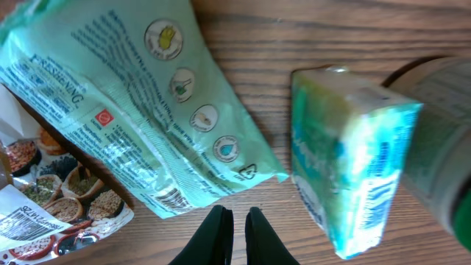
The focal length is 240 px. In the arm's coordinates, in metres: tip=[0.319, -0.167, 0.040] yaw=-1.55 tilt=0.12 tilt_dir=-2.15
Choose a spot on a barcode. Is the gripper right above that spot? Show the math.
Barcode: at (20, 229)
Where the gripper would land: (228, 169)
Error right in the picture ≈ -0.097 m
Error up in the picture ≈ -0.018 m
Picture right, in the arm's axes = (cos(yaw), sin(yaw)) = (cos(-1.55), sin(-1.55)) = (0.021, -1.000)
Picture up, in the arm's axes = (-sin(yaw), cos(yaw)) = (1.000, 0.021)
Move = error right × picture right + error up × picture up = -0.097 × (0.021, -1.000) + (-0.018) × (1.000, 0.021) = (-0.020, 0.097) m
New position = tip + move = (0.319, -0.167) + (-0.020, 0.097) = (0.299, -0.070) m
Length of the move = √((-0.020)² + 0.097²) = 0.099 m
Lined up (within 0.02 m)? 0.099 ≥ 0.02, so no
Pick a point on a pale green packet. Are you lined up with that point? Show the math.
Pale green packet: at (107, 62)
Where the gripper would land: (228, 169)
Error right in the picture ≈ -0.042 m
Error up in the picture ≈ 0.056 m
Picture right, in the arm's axes = (cos(yaw), sin(yaw)) = (cos(-1.55), sin(-1.55)) = (0.021, -1.000)
Picture up, in the arm's axes = (-sin(yaw), cos(yaw)) = (1.000, 0.021)
Move = error right × picture right + error up × picture up = -0.042 × (0.021, -1.000) + 0.056 × (1.000, 0.021) = (0.055, 0.043) m
New position = tip + move = (0.319, -0.167) + (0.055, 0.043) = (0.374, -0.124) m
Length of the move = √(0.055² + 0.043²) = 0.070 m
Lined up (within 0.02 m)? 0.070 ≥ 0.02, so no
